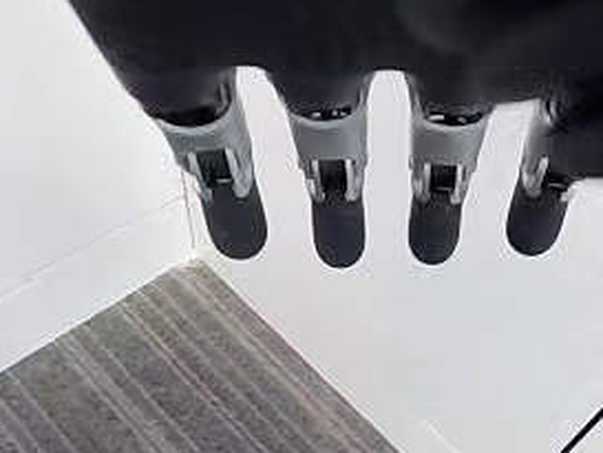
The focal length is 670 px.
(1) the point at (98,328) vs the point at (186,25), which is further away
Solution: Probably the point at (98,328).
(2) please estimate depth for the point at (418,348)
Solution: I'd estimate 46 centimetres.
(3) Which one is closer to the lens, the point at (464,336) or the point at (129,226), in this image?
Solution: The point at (464,336) is the nearer one.
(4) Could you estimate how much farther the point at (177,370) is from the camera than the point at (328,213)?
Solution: Close to 52 centimetres.
